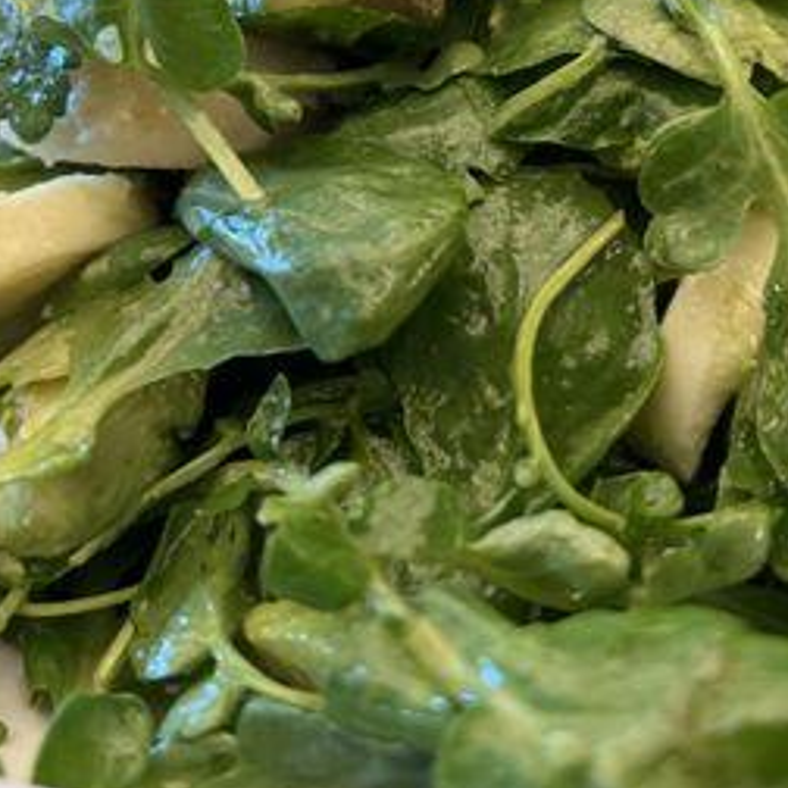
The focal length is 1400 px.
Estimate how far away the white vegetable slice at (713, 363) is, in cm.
12.3
